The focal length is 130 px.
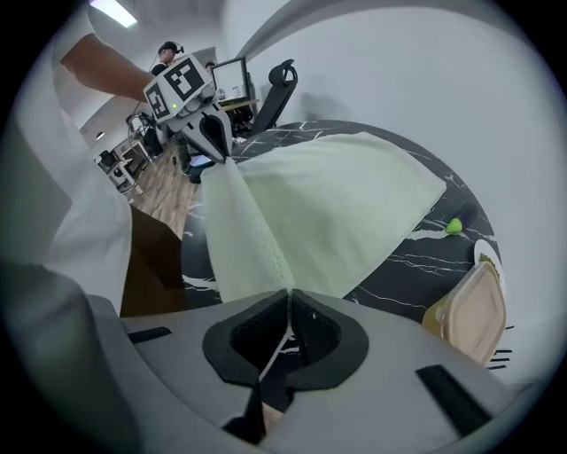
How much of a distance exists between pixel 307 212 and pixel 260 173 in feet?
0.433

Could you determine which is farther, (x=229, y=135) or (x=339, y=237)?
(x=229, y=135)

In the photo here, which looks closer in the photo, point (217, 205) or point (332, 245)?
point (332, 245)

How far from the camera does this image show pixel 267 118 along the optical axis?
0.695 metres

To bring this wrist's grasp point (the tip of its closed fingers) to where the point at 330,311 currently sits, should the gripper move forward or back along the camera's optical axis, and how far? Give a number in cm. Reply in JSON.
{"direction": "back", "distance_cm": 3.5}

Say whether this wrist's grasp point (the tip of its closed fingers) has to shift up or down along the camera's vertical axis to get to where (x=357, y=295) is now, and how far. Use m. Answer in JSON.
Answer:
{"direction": "down", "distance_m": 0.022}

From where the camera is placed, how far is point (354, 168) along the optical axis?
0.229 metres

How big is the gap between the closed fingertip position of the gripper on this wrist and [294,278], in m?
0.037

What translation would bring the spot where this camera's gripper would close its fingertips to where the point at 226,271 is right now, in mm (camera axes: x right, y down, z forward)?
(-66, 1, 38)

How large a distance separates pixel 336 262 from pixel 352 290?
3.5cm

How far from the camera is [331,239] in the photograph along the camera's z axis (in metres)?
0.159

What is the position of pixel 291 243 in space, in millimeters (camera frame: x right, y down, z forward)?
(4, 21, 162)

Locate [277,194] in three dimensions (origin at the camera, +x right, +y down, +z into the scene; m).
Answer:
(-0.017, -0.051, 0.209)

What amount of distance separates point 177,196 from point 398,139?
210.9cm

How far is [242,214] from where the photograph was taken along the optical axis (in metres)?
0.179

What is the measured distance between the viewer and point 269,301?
8.6 cm

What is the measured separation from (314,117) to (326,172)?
101.9 centimetres

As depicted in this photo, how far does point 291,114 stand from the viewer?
1096 mm

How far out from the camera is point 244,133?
2.169 m

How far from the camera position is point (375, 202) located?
0.184 metres

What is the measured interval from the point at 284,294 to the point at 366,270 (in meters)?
0.102

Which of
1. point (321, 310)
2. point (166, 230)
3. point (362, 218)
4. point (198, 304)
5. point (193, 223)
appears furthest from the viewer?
point (166, 230)

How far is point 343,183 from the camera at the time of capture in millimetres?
207

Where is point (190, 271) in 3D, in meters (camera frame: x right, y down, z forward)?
(-0.132, 0.061, 0.152)

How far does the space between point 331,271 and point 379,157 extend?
0.924 feet

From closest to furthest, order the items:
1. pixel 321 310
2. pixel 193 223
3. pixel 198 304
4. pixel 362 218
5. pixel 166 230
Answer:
pixel 321 310 → pixel 198 304 → pixel 362 218 → pixel 193 223 → pixel 166 230

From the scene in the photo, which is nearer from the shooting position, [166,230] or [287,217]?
[287,217]
